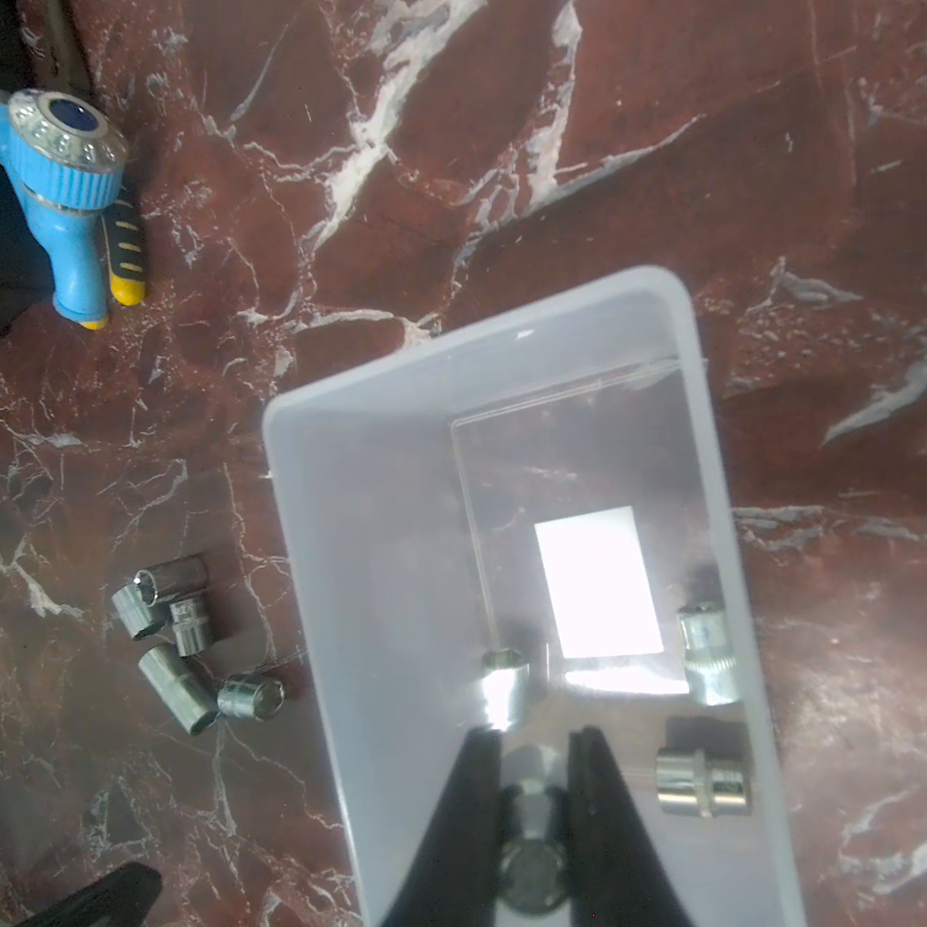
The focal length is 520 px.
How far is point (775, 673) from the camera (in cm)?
15.6
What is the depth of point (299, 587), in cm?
13.6
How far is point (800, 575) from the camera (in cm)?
15.1
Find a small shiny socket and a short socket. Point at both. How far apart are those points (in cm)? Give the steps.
Small shiny socket: at (700, 783), depth ≈ 15.1 cm
Short socket: at (185, 697), depth ≈ 26.9 cm
Offset across the image ≈ 22.8 cm
Depth offset = 26.9 − 15.1 = 11.8 cm
Total distance = √(offset across the image² + depth offset²) = √(22.8² + 11.8²) = 25.7 cm
